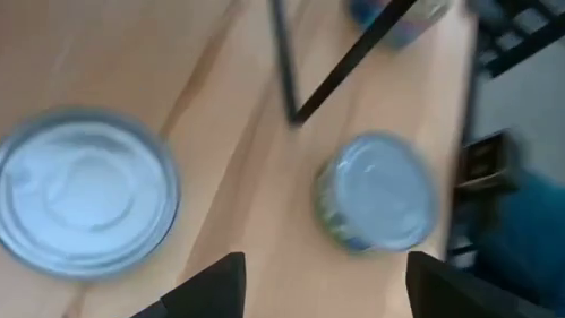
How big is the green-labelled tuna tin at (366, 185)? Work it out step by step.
Actual size ~ 8.3 cm
Edges: (340, 151), (413, 245)
Size in pixels = sqrt((413 - 340)**2 + (245 - 151)**2) = 119 px
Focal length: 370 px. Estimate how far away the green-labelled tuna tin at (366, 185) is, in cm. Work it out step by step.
Depth = focal length * actual size / size in pixels = 370 * 8.3 / 119 = 25.8 cm
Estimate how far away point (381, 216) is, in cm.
25.3
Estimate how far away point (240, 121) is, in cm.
26.0
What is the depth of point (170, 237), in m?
0.22
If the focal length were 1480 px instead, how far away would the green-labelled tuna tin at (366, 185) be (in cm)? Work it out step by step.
Depth = focal length * actual size / size in pixels = 1480 * 8.3 / 119 = 103.2 cm
